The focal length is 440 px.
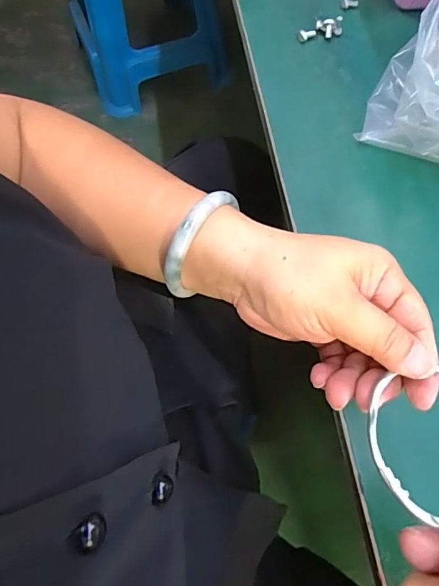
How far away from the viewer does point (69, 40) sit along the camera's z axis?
130.2 cm

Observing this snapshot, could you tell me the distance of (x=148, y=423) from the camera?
217mm

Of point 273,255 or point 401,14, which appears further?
point 401,14

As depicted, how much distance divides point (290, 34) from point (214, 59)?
2.564 feet

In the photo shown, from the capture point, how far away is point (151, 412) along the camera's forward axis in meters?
0.22

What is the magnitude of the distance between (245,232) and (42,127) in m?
0.16

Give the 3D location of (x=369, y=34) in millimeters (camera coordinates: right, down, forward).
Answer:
(155, -268, 393)

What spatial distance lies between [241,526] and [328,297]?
18.3 cm

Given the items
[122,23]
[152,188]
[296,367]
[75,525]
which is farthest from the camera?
[122,23]

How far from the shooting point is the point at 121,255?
289 millimetres

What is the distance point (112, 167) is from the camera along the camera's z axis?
0.880 feet

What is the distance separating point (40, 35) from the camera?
4.283 feet

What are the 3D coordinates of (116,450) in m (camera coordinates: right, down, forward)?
(-0.039, 0.057, 0.193)

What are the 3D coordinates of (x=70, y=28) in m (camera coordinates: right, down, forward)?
(-0.461, -0.833, 1.269)

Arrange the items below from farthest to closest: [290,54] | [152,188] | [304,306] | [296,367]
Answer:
[296,367], [290,54], [152,188], [304,306]

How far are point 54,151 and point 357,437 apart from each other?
0.26m

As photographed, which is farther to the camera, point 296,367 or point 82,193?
point 296,367

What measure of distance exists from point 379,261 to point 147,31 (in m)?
1.47

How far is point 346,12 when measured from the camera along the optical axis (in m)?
0.39

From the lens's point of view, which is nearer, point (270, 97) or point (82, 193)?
point (82, 193)

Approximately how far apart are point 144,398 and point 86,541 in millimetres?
64

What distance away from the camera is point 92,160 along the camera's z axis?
0.886 ft

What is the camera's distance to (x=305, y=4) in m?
0.40
